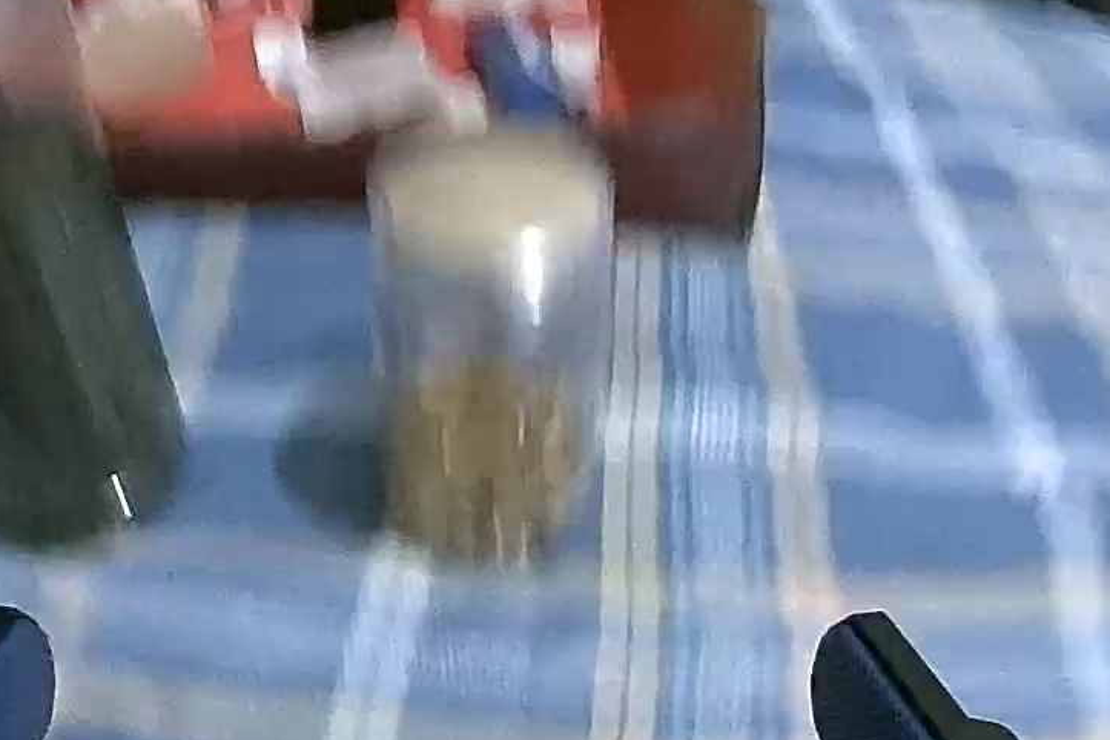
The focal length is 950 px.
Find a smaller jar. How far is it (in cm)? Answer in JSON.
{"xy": [490, 227], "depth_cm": 14.9}
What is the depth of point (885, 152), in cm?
30.5
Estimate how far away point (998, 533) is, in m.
0.186
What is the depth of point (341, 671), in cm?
17.5
